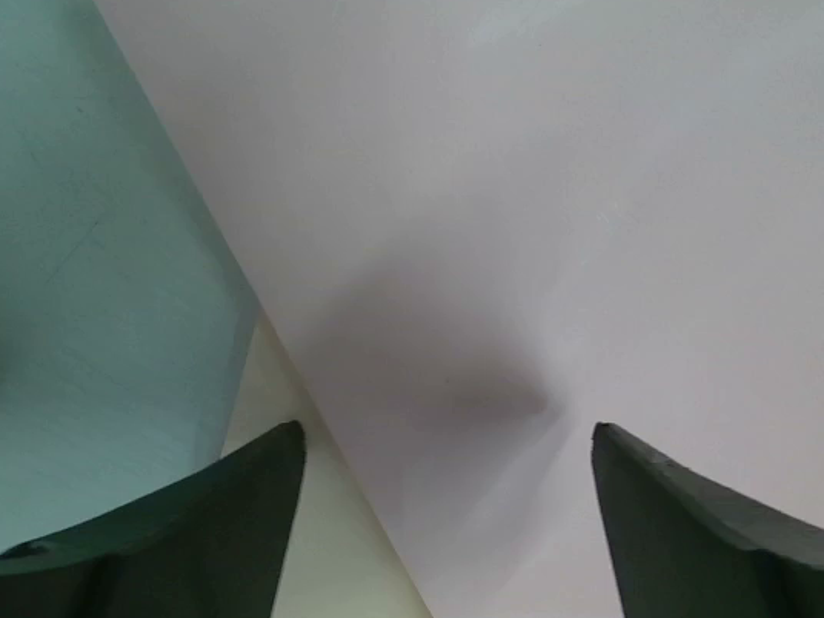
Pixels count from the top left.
**Question:** What's the approach-axis offset to the paper at pixel x=518, y=219 from the fingertips? Round it.
**Answer:** 4cm.

**Question:** how much do we shift the wrist sideways to center the fingers on the paper at pixel x=518, y=219
Round it.
**Answer:** Right by 2cm.

